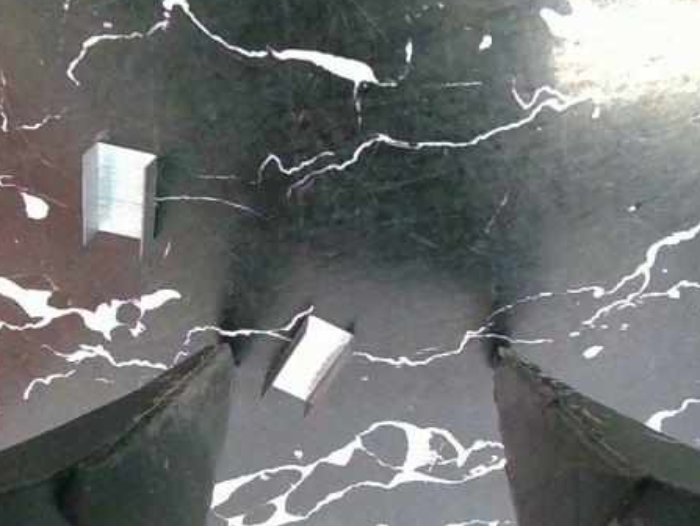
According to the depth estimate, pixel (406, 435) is 16 cm from the camera.
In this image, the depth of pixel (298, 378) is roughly 16 cm.
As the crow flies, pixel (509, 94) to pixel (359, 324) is 6 cm.
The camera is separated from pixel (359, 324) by 15 cm.
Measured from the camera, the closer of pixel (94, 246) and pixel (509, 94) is pixel (509, 94).
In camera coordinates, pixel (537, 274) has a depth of 14 cm.
